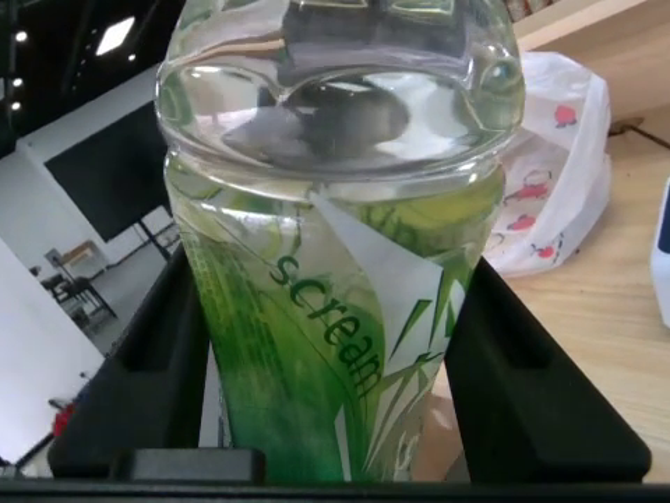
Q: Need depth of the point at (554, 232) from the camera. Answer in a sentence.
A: From the viewpoint of this photo, the point at (554, 232) is 48.4 cm away.
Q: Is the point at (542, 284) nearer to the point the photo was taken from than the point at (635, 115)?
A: Yes
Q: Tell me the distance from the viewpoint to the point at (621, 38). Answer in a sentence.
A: The range from the camera to the point at (621, 38) is 64.6 cm.
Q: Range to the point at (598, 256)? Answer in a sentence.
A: The camera is separated from the point at (598, 256) by 48.9 cm.
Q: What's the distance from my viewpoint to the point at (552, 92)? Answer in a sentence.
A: The depth of the point at (552, 92) is 53.6 cm.
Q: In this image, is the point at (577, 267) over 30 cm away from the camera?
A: Yes
